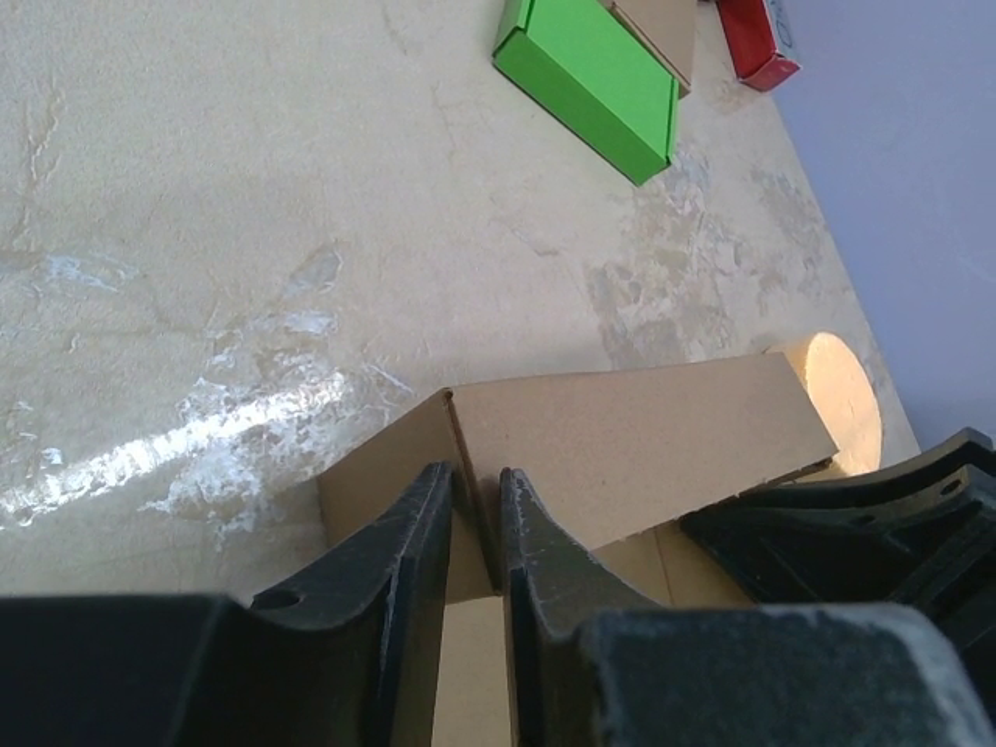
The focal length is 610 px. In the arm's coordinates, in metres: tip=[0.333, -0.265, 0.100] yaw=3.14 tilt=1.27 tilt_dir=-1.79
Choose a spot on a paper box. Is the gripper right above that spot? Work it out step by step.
Paper box: pixel (659, 27)
Spot straight below the gripper: (474, 478)
Error right in the picture: about 0.182 m
Error up in the picture: about 0.346 m
Picture right, in the arm's axes = (cos(yaw), sin(yaw)) = (cos(3.14), sin(3.14)) = (-1.000, 0.002)
Picture up, in the arm's axes = (-sin(yaw), cos(yaw)) = (-0.002, -1.000)
Move = error right * picture right + error up * picture up = 0.182 * (-1.000, 0.002) + 0.346 * (-0.002, -1.000) = (-0.183, -0.346) m
New position = tip + move = (0.333, -0.265) + (-0.183, -0.346) = (0.150, -0.611) m
Distance to move = sqrt((-0.183)^2 + (-0.346)^2) = 0.391 m
Lined up (within 0.02 m)? 0.391 >= 0.02, so no
